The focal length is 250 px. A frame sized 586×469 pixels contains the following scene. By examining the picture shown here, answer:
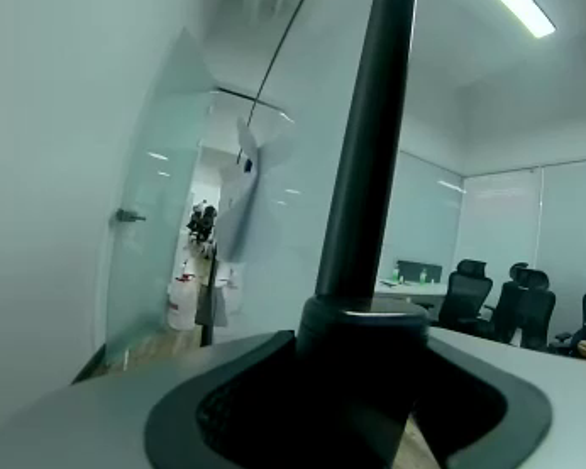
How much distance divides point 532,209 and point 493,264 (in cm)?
73.5

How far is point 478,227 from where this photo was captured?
8.218 feet

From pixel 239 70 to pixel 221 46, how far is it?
31.9cm

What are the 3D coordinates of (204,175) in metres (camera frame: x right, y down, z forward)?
(-0.876, -0.564, 2.444)

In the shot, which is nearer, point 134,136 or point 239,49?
point 134,136

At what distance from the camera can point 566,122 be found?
151.1cm

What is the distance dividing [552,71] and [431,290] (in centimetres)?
284.7

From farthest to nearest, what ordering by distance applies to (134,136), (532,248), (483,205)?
(483,205)
(532,248)
(134,136)

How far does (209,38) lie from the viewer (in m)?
2.078

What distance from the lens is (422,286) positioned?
8.281 ft

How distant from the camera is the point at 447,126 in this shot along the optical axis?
8.802 feet

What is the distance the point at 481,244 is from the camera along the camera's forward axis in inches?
95.61

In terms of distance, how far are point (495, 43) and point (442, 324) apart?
2958mm

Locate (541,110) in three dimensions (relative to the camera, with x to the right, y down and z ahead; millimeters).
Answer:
(2605, -1290, 1756)

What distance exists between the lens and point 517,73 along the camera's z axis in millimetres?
1969

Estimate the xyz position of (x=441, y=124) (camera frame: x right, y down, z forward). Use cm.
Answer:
(182.5, -137.1, 266.4)

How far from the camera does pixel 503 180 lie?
7.371ft

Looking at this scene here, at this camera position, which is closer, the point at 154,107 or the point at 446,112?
the point at 154,107

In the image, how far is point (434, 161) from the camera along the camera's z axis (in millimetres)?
2689

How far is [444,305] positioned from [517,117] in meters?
2.299

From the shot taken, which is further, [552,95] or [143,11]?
[552,95]

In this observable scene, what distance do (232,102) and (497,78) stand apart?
3224 millimetres

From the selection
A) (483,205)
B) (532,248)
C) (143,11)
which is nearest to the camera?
(143,11)
